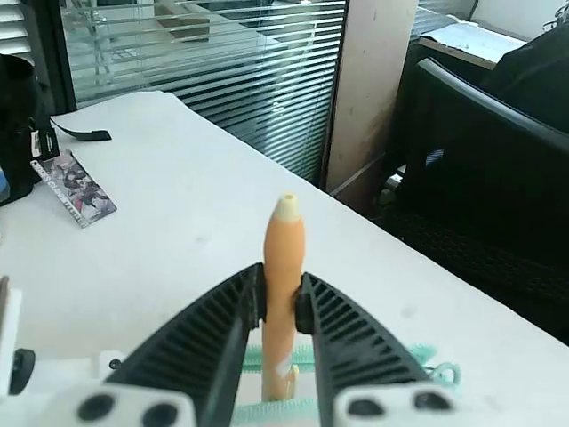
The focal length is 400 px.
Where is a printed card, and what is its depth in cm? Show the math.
Location: (75, 185)
Edge pixels: (52, 160), (100, 218)
Size in the image = sqrt((100 - 52)^2 + (218 - 160)^2) = 75 px
Physical size: about 9.4 cm
Depth = focal length * physical size / size in the image = 400 * 9.4 / 75 = 50.1 cm
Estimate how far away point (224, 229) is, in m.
0.514
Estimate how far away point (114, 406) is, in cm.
7.2
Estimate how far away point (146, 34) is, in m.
0.764
